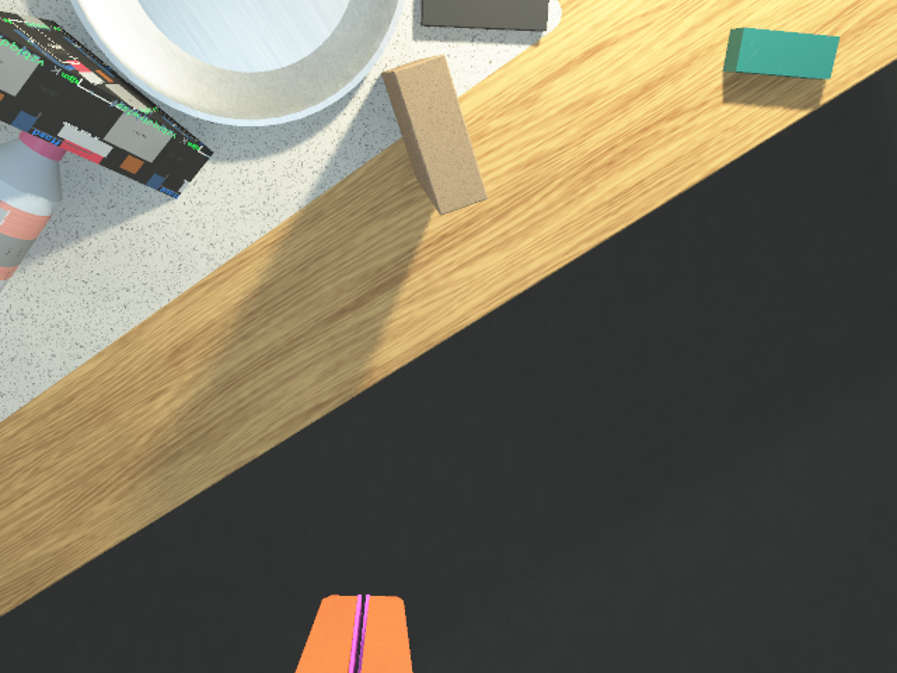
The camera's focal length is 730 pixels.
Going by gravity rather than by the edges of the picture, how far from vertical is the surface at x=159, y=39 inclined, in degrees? Roughly 70 deg.
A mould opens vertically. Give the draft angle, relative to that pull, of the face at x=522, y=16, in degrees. Roughly 90 deg.
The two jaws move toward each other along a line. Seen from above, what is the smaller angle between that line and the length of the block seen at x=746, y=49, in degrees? Roughly 2 deg.
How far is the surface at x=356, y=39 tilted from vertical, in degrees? Roughly 64 deg.
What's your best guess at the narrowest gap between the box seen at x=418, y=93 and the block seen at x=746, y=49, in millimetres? Roughly 234 mm.
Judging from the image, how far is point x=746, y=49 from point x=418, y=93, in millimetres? Roughly 308 mm.
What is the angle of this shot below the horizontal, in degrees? Roughly 69 deg.
